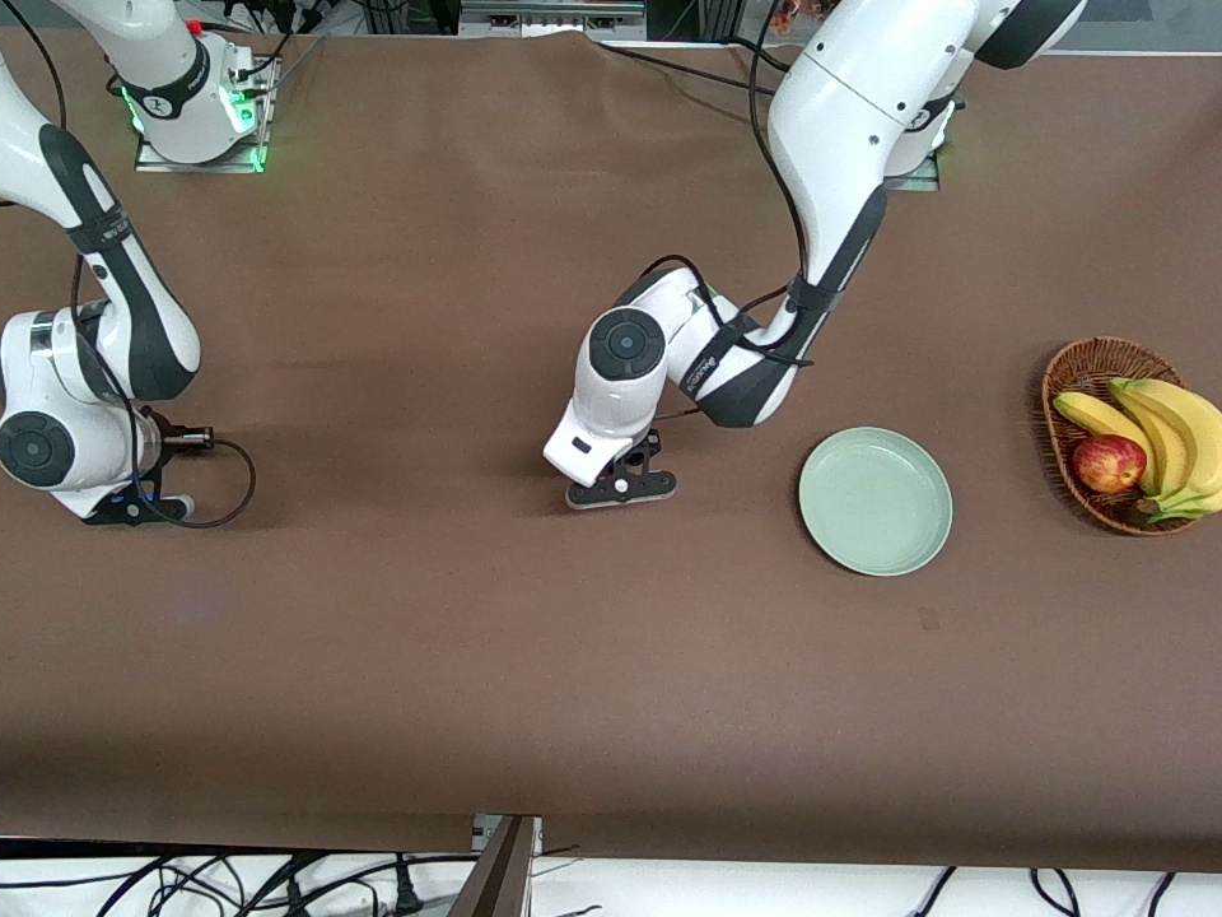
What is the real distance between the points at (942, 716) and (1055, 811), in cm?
16.0
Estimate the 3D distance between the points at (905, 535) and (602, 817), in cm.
52.1
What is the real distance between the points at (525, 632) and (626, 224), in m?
0.61
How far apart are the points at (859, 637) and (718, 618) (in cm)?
17.6
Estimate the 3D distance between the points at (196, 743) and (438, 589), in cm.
33.7
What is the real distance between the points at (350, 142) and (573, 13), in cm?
115.9
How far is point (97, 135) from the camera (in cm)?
127.1
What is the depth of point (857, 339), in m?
1.17
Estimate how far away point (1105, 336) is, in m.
1.14
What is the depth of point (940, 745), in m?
0.99
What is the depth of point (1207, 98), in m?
1.30
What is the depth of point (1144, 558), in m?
1.07
